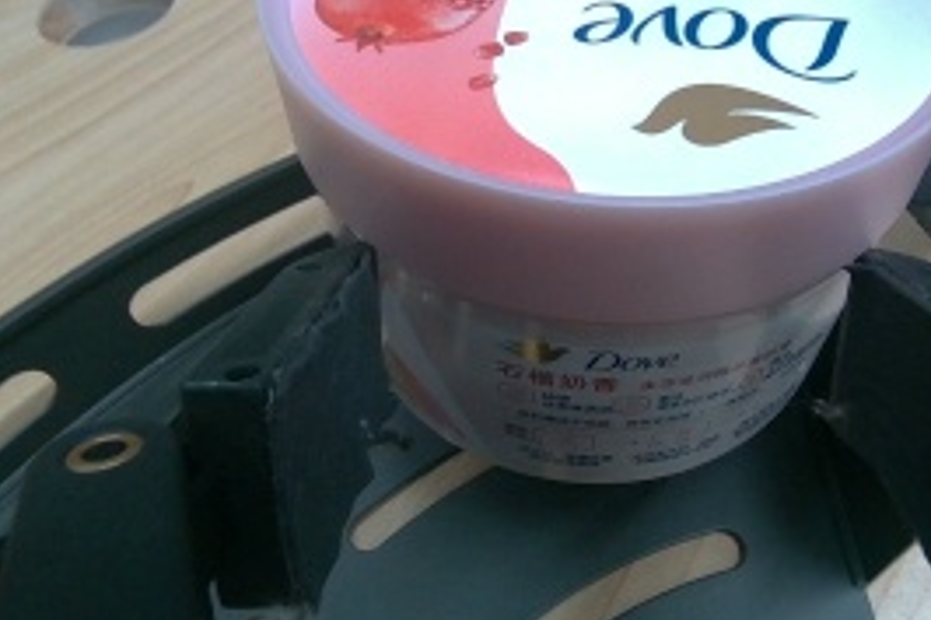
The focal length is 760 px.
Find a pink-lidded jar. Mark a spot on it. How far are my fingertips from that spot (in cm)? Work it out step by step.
Where the fingertips would meet: at (607, 324), depth ≈ 11.4 cm
Pink-lidded jar: at (628, 54), depth ≈ 8.0 cm
Forward = object depth - fingertip depth = 8.0 - 11.4 = -3.4 cm
Right of the fingertips ≈ -0.1 cm
Down from the fingertips ≈ -3.1 cm
Distance = √(forward² + right² + down²) = √((-3.4)² + (-0.1)² + (-3.1)²) = 4.6 cm
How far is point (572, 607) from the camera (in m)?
0.15
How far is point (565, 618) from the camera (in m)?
0.15
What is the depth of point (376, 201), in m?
0.08
